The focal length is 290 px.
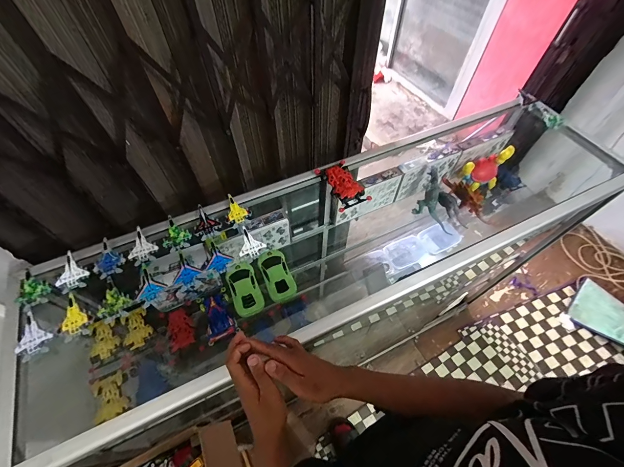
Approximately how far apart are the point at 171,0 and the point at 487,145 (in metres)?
1.04

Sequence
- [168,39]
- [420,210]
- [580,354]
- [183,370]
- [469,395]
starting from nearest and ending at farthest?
[469,395]
[168,39]
[183,370]
[420,210]
[580,354]

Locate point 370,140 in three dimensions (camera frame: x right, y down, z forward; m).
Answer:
(0.525, -0.833, 2.641)

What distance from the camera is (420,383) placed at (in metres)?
0.45

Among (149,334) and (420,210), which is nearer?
(149,334)

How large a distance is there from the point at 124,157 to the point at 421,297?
1605mm

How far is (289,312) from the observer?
0.81m

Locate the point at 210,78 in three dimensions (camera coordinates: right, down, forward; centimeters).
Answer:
(-23.1, -35.2, 66.5)

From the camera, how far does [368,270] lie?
131.9 centimetres

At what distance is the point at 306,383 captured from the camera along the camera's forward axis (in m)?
0.46

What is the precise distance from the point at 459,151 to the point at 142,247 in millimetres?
987

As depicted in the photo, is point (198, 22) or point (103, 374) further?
point (103, 374)

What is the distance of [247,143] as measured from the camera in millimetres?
984

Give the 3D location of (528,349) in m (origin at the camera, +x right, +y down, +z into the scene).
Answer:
(1.179, 0.633, 1.602)

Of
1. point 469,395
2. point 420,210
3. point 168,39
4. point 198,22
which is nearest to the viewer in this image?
point 469,395

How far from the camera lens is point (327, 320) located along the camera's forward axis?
598 mm

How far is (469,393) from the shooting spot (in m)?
0.43

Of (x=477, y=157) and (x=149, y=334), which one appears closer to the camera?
(x=149, y=334)

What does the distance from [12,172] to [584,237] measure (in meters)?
2.85

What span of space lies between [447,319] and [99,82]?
177.9 centimetres

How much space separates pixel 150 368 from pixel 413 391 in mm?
641

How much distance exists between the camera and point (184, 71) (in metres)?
0.71

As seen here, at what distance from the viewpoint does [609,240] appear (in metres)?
1.95
